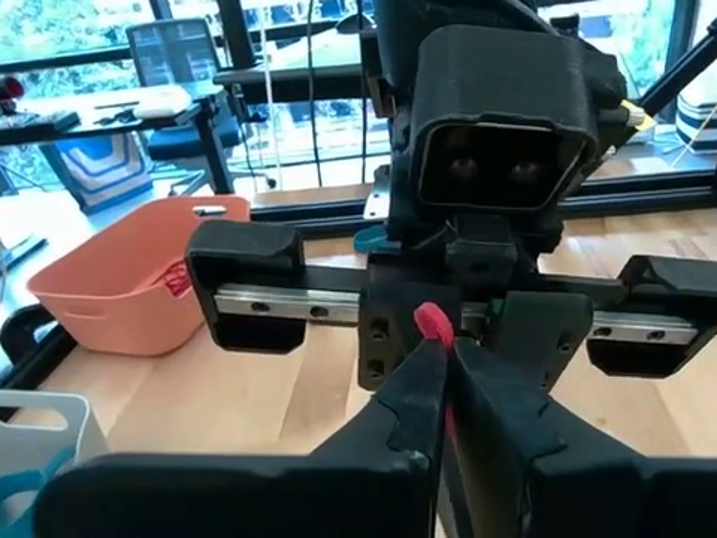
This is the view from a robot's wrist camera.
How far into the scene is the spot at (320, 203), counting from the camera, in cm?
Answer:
Looks like 65.3 centimetres.
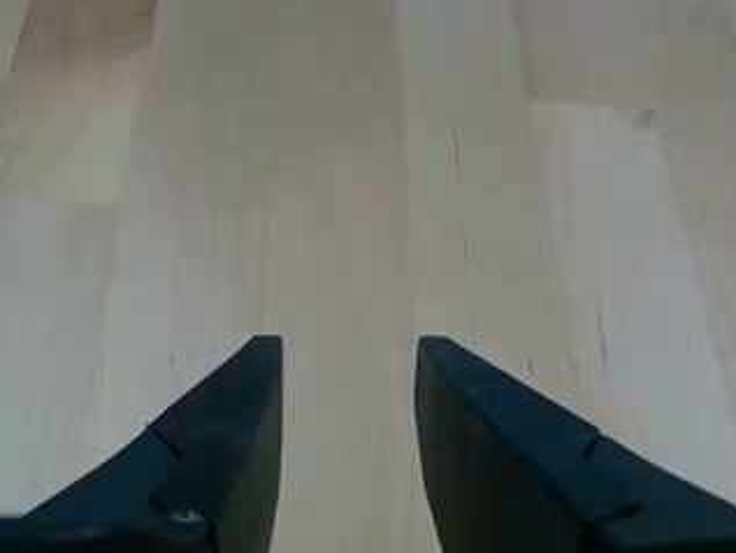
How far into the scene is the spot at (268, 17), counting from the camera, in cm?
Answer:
Looks like 27.5 centimetres.
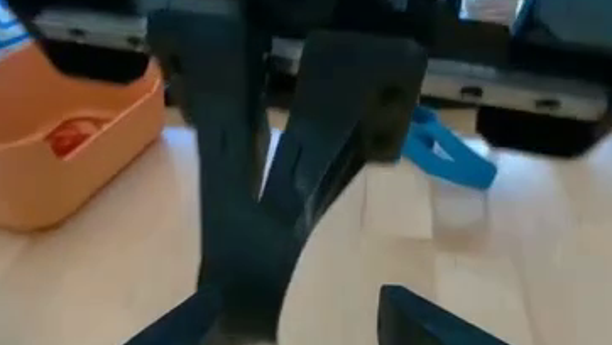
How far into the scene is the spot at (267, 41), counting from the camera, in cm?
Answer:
Looks like 15.9 centimetres.
